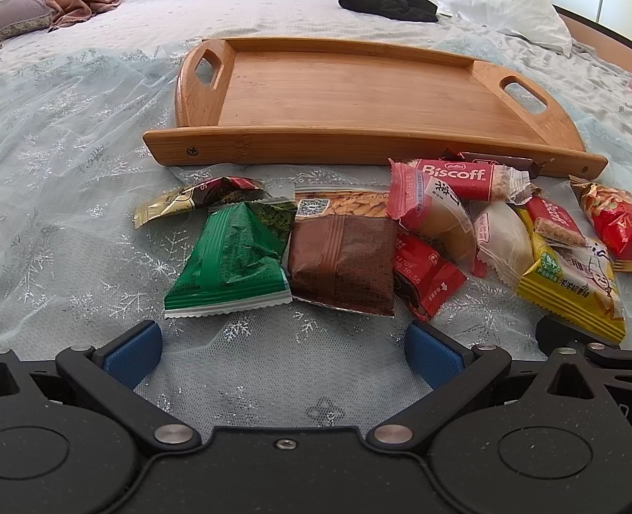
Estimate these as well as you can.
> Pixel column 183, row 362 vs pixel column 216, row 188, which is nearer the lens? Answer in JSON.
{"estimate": "pixel column 183, row 362"}
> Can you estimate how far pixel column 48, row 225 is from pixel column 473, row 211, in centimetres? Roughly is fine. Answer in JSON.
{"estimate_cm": 24}
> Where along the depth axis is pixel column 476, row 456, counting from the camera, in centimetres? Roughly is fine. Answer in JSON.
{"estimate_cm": 5}
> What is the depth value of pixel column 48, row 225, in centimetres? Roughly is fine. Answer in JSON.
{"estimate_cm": 18}
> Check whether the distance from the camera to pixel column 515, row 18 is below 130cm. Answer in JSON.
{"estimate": true}
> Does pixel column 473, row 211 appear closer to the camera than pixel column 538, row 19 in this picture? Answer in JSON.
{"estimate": true}
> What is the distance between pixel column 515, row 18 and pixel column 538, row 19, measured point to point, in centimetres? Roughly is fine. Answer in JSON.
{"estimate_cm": 8}
